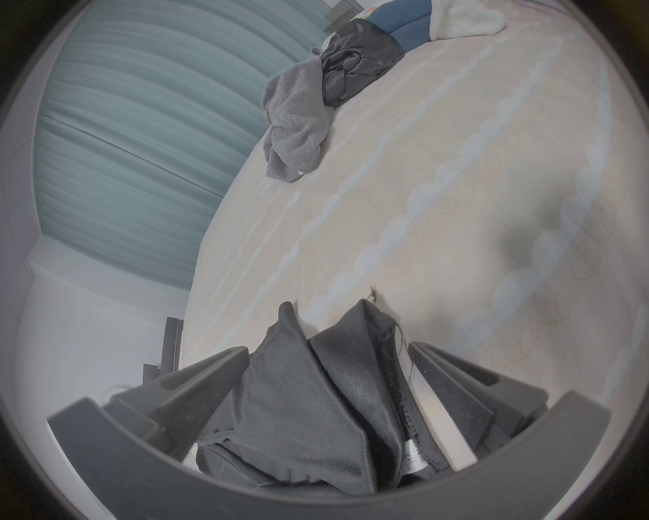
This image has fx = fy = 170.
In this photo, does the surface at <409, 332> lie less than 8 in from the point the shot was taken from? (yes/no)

Yes

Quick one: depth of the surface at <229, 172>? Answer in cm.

126.2 cm

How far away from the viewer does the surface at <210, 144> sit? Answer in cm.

104.8 cm

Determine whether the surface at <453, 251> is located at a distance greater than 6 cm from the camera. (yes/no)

Yes

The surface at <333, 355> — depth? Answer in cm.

10.7 cm

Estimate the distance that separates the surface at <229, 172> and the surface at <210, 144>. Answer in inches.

11.3 in

